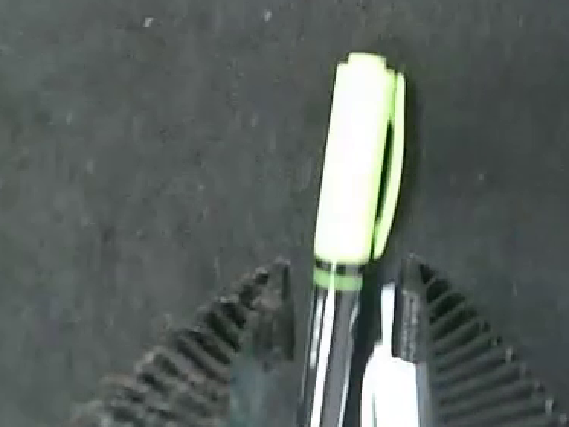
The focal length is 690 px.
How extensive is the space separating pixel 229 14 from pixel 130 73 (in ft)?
0.083

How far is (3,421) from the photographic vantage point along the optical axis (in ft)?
0.572

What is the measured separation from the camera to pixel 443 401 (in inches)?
3.75

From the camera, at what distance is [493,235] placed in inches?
5.86

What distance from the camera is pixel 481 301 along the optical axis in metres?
0.152

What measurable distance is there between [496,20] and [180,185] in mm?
77

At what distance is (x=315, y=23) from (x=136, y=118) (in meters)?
0.044

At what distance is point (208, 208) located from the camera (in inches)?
6.16

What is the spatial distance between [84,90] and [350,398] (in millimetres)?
90

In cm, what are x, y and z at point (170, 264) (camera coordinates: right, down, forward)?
(-2.6, 1.2, 16.0)

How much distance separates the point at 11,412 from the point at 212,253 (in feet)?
0.209

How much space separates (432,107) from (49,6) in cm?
8.4

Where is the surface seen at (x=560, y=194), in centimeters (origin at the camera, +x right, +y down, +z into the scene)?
(6.0, -0.4, 14.5)

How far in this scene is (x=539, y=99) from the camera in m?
0.142

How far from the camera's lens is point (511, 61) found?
0.141 m

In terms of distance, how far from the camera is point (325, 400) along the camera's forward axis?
0.472 ft

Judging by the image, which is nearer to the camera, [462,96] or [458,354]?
[458,354]

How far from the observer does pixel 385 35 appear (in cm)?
14.3

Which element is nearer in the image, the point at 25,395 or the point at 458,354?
the point at 458,354

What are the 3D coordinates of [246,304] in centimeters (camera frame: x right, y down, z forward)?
(-0.6, 1.5, 11.7)
